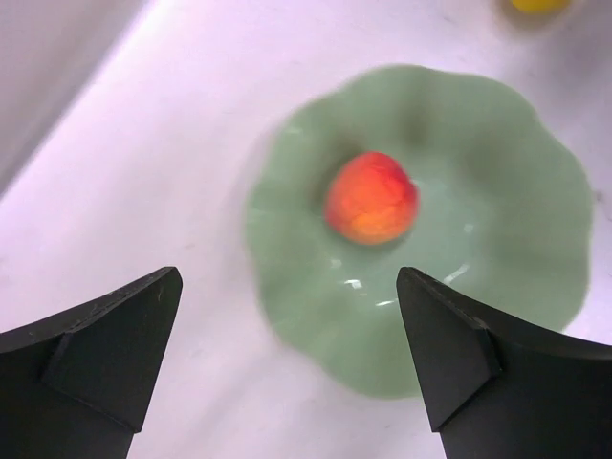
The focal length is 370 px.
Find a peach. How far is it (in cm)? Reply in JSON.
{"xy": [373, 196], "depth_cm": 25.0}
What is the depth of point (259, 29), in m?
0.342
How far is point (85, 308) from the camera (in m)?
0.099
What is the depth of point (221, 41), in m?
0.349
